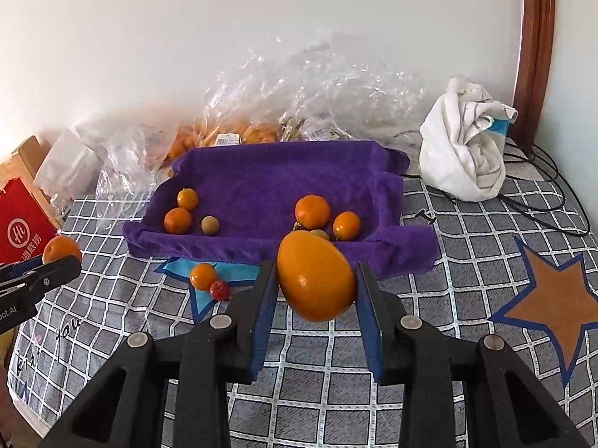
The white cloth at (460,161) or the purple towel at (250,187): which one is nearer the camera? The white cloth.
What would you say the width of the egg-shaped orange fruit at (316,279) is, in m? 0.029 m.
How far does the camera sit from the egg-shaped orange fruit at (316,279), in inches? 4.1 in.
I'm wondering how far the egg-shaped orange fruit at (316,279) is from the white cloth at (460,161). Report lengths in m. 0.308 m.
